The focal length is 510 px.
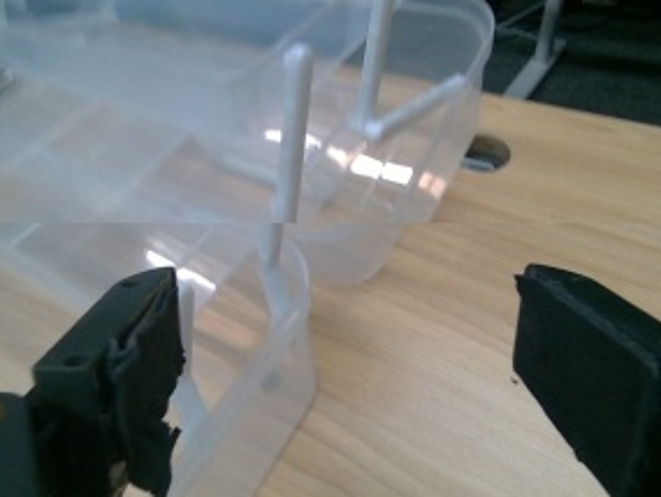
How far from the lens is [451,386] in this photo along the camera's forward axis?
294 millimetres

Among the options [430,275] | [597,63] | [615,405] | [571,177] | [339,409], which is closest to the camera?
[615,405]

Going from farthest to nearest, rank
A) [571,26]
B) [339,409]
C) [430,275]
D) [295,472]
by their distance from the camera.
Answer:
1. [571,26]
2. [430,275]
3. [339,409]
4. [295,472]

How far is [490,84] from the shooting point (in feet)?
5.307

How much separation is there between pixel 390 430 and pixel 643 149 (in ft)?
1.008

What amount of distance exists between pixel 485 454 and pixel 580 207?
202 mm

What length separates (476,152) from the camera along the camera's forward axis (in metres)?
0.433

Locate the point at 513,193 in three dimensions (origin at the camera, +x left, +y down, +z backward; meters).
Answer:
(-0.140, -0.041, -0.393)

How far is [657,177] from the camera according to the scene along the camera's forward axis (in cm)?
38.8

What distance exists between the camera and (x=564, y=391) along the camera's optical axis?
0.084 meters

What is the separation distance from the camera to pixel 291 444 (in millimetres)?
278

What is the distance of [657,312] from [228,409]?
0.892ft

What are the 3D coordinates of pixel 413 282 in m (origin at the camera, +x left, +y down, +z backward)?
(-0.057, 0.023, -0.347)

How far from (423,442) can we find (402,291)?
103mm

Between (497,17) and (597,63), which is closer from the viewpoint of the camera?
(597,63)

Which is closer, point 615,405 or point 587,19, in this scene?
point 615,405

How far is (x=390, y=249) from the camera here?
0.364 m

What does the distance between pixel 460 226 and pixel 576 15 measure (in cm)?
183.3

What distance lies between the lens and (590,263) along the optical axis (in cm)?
34.1

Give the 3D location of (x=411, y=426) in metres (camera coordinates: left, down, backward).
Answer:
(-0.045, 0.099, -0.280)

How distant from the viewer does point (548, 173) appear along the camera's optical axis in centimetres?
40.4

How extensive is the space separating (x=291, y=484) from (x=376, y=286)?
0.139 m

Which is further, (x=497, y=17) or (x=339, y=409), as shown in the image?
(x=497, y=17)
